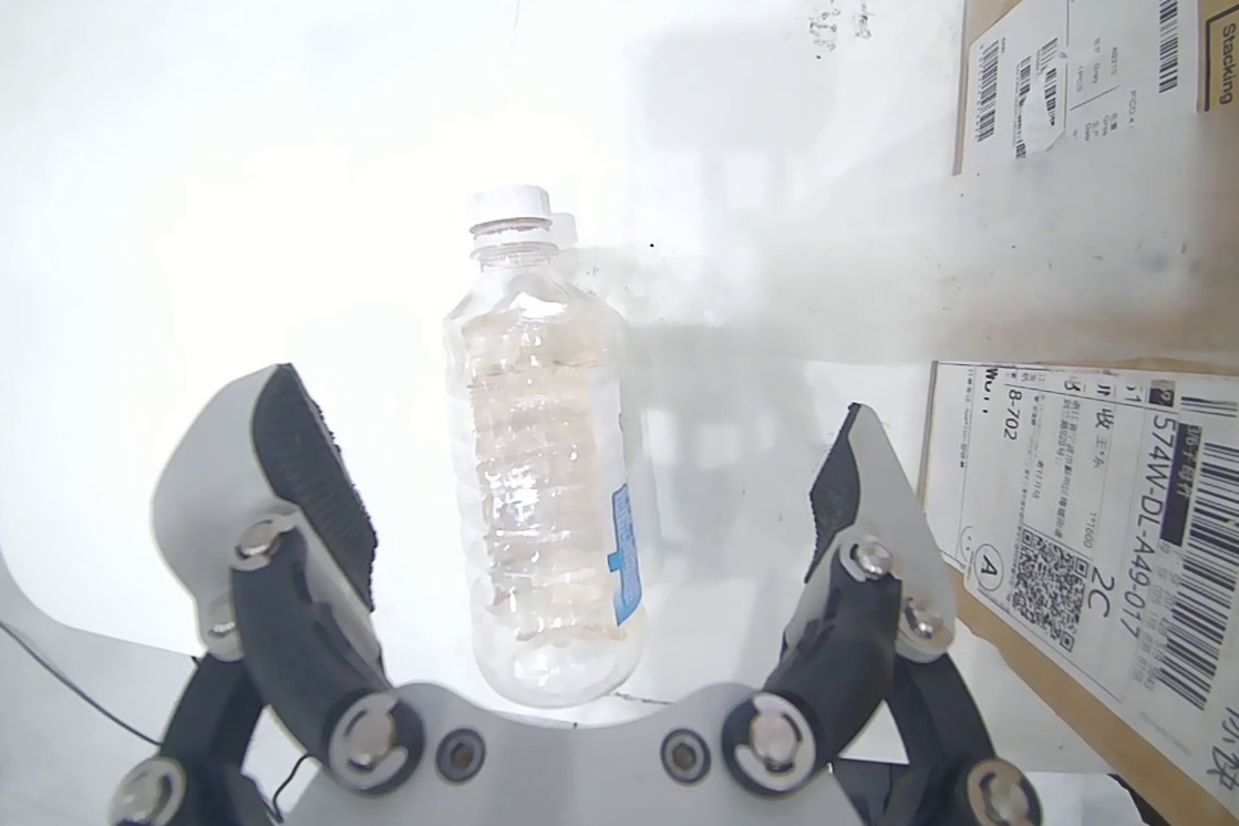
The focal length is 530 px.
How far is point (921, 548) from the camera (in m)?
0.090
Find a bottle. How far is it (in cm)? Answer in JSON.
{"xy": [533, 347], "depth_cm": 17.2}
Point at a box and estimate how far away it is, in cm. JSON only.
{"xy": [1127, 22], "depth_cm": 11.1}
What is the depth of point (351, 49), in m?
0.220
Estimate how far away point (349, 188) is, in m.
0.228
